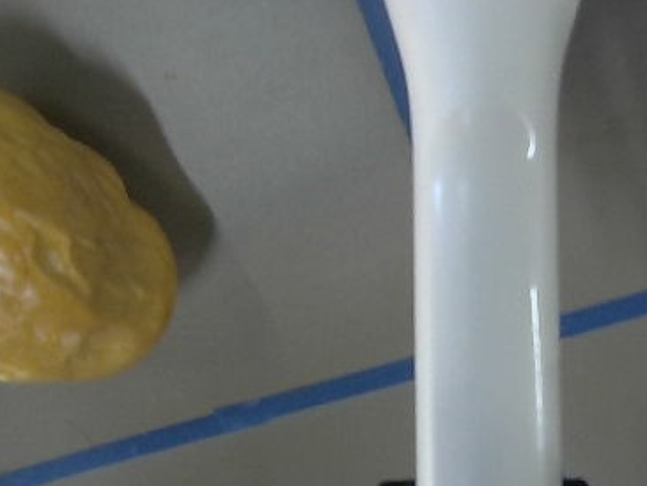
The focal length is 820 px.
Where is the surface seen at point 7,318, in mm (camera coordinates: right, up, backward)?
(-82, -20, -227)

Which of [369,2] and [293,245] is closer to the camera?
[369,2]

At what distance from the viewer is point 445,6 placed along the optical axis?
11.9 centimetres

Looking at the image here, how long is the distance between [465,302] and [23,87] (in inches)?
6.69

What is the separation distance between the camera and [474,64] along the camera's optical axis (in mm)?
119

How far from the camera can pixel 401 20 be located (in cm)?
12.7

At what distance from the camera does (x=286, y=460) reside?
31.3 centimetres

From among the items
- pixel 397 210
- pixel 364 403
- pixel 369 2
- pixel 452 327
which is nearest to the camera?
pixel 452 327

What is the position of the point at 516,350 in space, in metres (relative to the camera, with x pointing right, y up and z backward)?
(0.029, -0.016, -0.122)

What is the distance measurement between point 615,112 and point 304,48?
0.092m

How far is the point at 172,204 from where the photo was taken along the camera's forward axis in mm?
260

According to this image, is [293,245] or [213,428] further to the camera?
[213,428]

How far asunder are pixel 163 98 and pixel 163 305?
60mm

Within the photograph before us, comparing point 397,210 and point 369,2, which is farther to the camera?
point 397,210

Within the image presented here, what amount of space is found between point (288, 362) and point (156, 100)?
0.101 meters

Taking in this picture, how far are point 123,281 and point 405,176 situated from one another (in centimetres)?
8.6

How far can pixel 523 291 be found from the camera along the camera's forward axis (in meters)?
0.122

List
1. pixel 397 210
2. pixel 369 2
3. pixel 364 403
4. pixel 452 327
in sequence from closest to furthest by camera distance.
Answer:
1. pixel 452 327
2. pixel 369 2
3. pixel 397 210
4. pixel 364 403

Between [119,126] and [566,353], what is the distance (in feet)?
0.527

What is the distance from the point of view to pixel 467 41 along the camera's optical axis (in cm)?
11.9

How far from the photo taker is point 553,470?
5.00 inches

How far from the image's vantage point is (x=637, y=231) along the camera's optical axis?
0.820 feet

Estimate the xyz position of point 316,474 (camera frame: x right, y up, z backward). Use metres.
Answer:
(-0.002, -0.088, -0.316)
